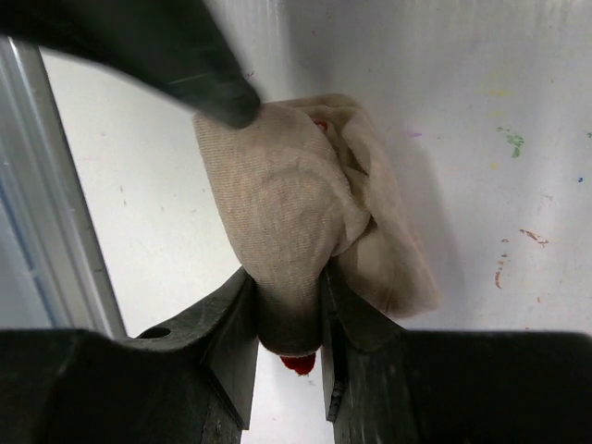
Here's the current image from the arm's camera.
Operator: teleop check: sideways distance from claw to the beige cloth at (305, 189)? Measure in cm.
Robot: 0.6 cm to the right.
